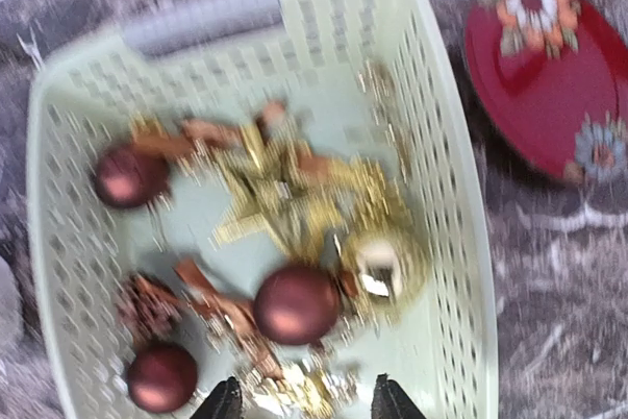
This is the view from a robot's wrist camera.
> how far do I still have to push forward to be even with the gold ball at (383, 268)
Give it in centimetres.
Around 8.1 cm
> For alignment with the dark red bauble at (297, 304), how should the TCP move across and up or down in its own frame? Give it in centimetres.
0.5 cm to the left; 2.4 cm down
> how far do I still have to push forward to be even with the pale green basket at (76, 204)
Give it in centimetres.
Around 10.1 cm
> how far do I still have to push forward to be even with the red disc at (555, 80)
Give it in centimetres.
Around 15.3 cm
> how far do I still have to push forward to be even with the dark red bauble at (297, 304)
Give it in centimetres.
Around 7.2 cm
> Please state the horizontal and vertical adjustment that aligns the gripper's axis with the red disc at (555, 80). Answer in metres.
0.172 m to the right; 0.089 m up
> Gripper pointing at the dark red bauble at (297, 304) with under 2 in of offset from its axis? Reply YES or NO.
YES
